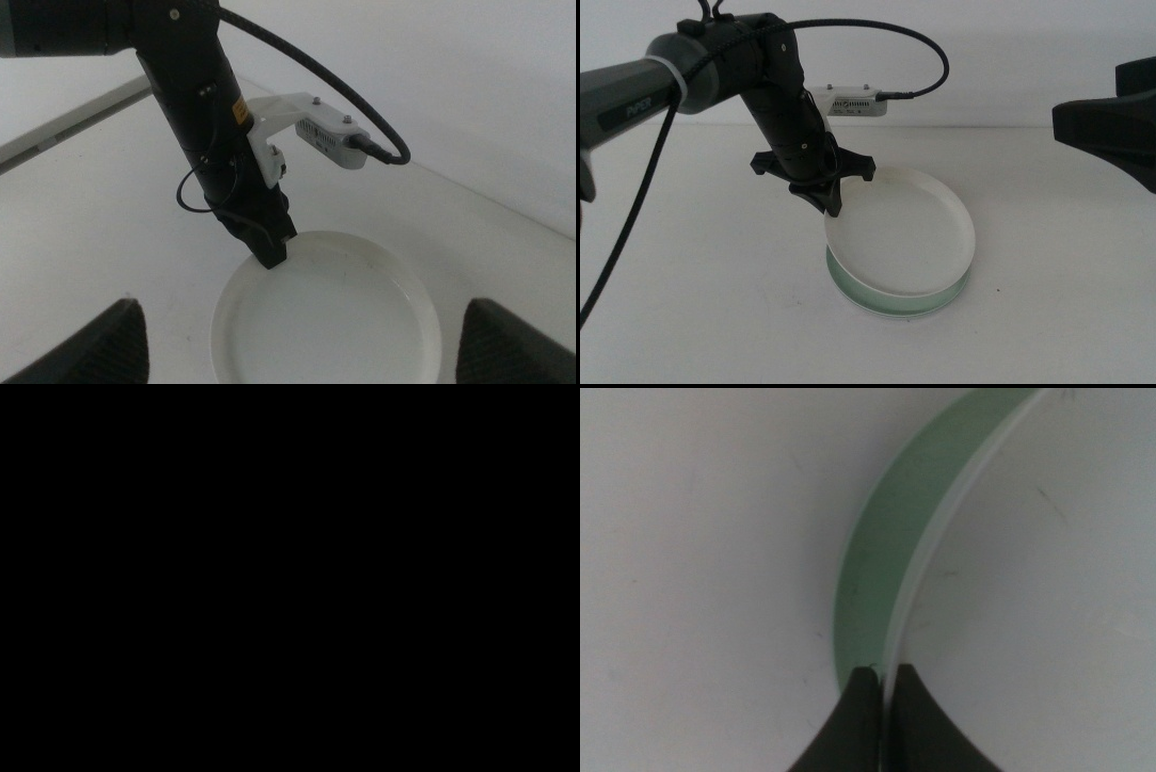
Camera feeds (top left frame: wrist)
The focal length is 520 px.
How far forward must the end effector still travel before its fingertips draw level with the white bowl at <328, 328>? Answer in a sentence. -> It's 0.33 metres.
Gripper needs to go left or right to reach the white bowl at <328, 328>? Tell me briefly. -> Right, no doubt.
